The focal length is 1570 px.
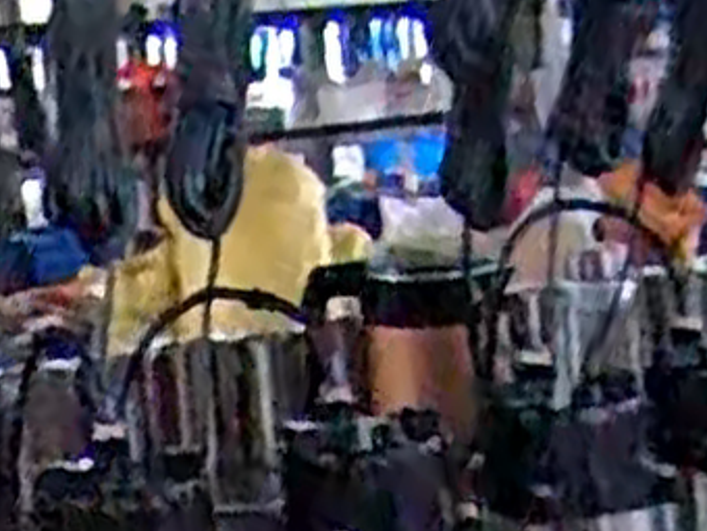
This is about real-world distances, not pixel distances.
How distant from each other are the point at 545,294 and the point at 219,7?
2.665 ft

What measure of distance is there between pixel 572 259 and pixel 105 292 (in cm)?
62.2

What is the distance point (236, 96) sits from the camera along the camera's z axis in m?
1.059

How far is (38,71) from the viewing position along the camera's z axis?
106.9cm

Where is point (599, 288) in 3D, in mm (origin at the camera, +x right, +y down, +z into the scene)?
(260, 23, 1723)

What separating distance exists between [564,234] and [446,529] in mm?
889

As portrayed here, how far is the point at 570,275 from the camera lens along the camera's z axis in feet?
5.690

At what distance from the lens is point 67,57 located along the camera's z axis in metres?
1.055

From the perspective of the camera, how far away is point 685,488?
2.836 ft

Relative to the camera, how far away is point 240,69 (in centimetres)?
105.8

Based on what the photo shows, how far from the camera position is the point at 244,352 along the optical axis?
163.7 centimetres

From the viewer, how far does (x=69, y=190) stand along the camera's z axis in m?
1.154

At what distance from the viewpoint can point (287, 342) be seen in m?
1.591

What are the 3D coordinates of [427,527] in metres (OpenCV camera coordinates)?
(0.037, 0.135, 0.831)

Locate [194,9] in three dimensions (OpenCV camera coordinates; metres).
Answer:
(-0.110, -0.177, 1.080)
